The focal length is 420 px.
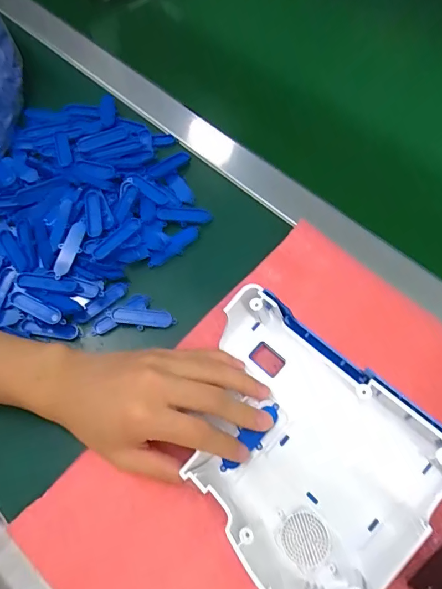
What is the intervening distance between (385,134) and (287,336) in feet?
2.624

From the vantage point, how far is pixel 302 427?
30.2 cm

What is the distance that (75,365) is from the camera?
30.7cm

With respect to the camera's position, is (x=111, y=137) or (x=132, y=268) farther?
(x=111, y=137)

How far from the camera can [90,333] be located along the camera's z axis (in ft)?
1.196

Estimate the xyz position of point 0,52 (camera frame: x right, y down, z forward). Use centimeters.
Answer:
(-23.9, -26.2, 45.1)

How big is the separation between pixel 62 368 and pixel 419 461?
10.03 inches

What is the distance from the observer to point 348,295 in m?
0.360

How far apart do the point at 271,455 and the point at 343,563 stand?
77 mm

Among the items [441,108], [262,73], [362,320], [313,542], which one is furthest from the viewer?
[262,73]

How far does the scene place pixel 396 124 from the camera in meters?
0.920

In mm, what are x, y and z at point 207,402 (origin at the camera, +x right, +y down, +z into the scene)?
(-9, 71, 275)

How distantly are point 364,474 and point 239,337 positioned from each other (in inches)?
5.22

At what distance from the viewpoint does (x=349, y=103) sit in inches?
37.98

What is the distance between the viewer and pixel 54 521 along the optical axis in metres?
0.306

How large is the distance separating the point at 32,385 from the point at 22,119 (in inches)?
12.47

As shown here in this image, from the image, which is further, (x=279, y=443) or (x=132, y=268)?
(x=132, y=268)

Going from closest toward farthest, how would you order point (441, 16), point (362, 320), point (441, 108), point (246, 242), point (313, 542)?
point (313, 542) → point (362, 320) → point (246, 242) → point (441, 16) → point (441, 108)

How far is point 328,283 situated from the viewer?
364 mm

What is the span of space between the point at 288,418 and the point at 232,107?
0.902m

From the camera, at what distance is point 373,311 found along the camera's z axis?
35.5cm

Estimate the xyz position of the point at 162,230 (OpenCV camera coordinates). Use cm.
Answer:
(-5.6, -6.1, 39.3)
